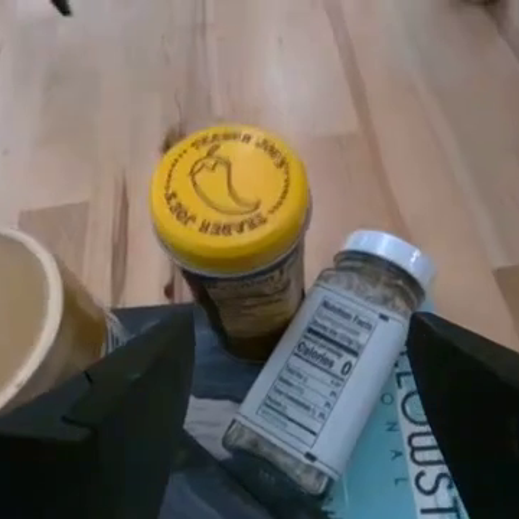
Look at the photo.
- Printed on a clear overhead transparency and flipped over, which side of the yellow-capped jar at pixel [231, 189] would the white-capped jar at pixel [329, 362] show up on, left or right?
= left
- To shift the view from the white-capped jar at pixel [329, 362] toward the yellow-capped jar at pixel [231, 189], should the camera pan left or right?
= left
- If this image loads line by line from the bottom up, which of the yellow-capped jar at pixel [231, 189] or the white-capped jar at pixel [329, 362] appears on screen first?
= the white-capped jar
